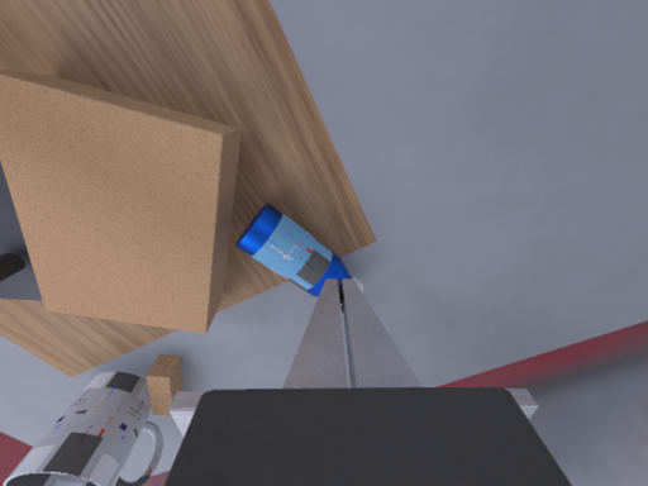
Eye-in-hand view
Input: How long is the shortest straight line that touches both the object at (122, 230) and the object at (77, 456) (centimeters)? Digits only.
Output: 14.6
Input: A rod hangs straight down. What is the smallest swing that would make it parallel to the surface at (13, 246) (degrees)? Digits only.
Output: 89
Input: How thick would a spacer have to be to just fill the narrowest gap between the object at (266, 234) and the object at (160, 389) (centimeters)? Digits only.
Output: 19.2
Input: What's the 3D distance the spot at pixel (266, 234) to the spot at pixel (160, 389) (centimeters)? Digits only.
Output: 25.1
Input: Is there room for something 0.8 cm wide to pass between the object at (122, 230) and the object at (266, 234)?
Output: yes
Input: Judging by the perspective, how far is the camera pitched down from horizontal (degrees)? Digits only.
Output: 62
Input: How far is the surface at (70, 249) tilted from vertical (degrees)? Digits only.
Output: 90
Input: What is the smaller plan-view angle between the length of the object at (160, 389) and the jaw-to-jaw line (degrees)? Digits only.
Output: 78
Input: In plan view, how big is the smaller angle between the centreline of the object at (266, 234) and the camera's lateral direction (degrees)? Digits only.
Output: 42
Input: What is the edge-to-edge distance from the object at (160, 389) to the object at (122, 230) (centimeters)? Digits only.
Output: 10.2
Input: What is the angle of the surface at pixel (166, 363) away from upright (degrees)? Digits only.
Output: 0
